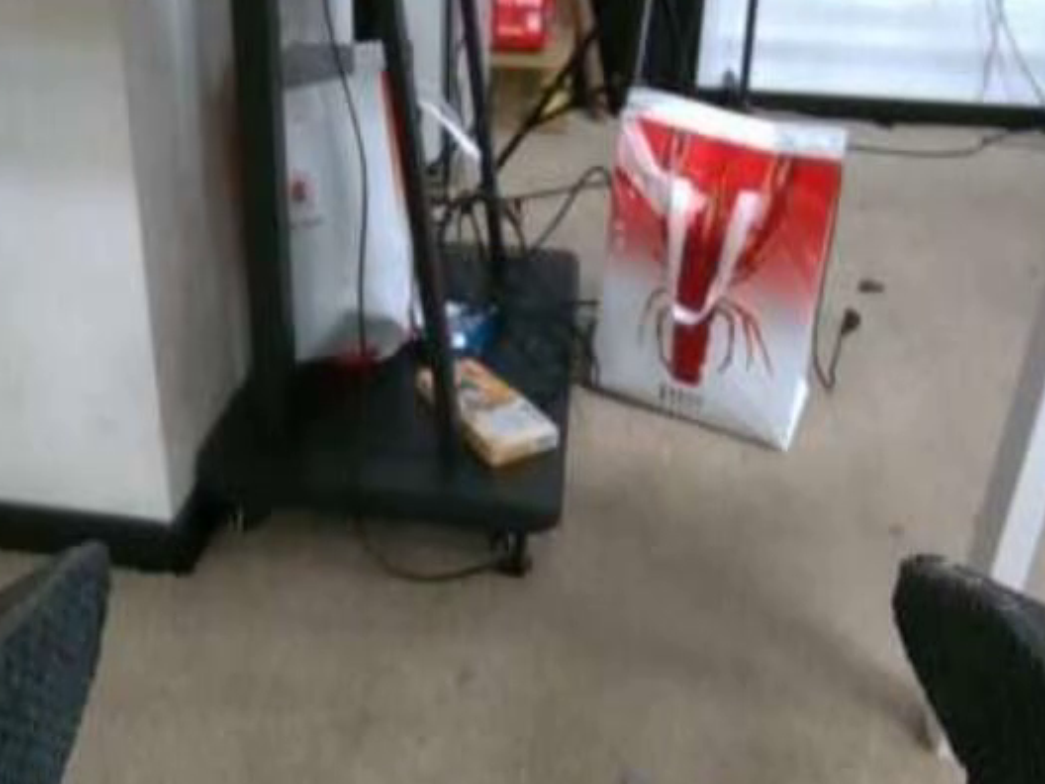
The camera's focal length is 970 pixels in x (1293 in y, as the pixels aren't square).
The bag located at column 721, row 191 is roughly 26.9 centimetres across.
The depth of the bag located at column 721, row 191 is 120.7 centimetres.
